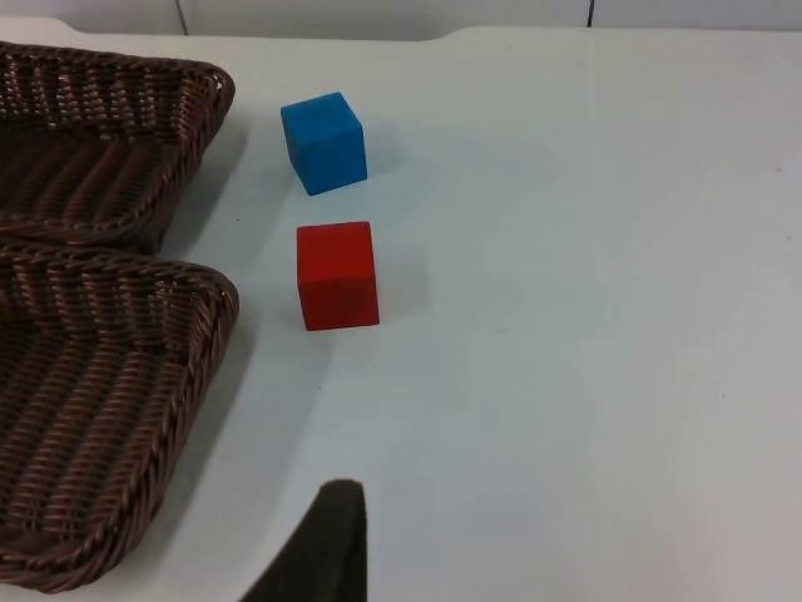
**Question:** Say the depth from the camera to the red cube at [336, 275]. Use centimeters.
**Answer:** 46.3 centimeters

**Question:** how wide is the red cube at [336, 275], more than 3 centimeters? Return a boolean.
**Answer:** true

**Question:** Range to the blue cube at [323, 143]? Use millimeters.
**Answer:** 551 millimeters

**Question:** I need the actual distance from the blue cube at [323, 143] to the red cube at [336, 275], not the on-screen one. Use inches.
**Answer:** 5.3 inches

